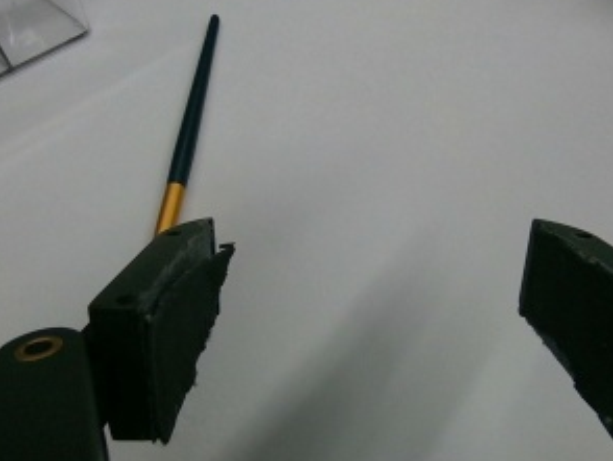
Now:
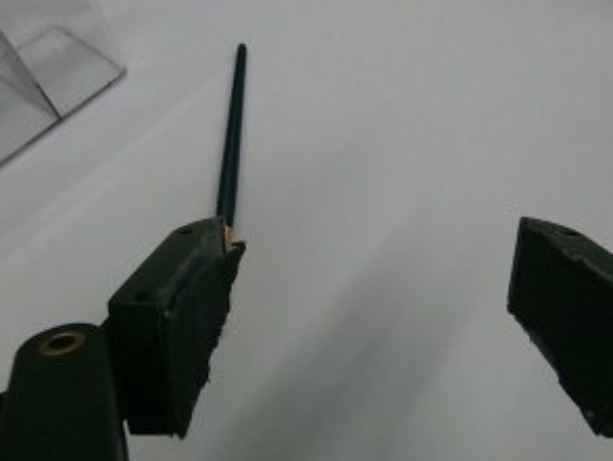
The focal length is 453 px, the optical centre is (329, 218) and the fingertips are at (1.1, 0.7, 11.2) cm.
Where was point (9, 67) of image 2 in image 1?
out of view
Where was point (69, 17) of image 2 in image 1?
out of view
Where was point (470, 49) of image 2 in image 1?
[450, 42]
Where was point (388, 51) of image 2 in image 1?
[365, 36]
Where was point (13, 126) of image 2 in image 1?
out of view
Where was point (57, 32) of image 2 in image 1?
out of view
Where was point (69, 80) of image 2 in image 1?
[27, 33]
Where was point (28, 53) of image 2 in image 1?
out of view
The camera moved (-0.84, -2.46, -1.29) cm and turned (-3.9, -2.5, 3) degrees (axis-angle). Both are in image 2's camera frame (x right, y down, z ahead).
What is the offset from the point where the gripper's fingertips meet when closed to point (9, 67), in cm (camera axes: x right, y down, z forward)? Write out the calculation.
Match in image 1: out of view, so can't triangulate
Depth by eye ≈ 18.0 cm
Right of the camera ≈ -12.9 cm
Down from the camera ≈ -6.1 cm
Offset = (right, down, depth) - fingertips = (-12.9, -6.1, 18.0) - (1.1, 0.7, 11.2) = (-14.0, -6.8, 6.8) cm
Would the fingertips close on that exact spot? no
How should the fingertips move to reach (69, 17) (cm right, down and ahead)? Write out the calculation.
Match in image 1: out of view, so can't triangulate
Depth by eye ≈ 19.0 cm
Right of the camera = (x - centre x) · depth / focal length = (69 - 329) · 19.0 / 453 = -10.9 cm
Down from the camera = (y - centre y) · depth / focal length = (17 - 218) · 19.0 / 453 = -8.4 cm
Offset = (right, down, depth) - fingertips = (-10.9, -8.4, 19.0) - (1.1, 0.7, 11.2) = (-12.0, -9.1, 7.8) cm
Would the fingertips close on that exact spot? no
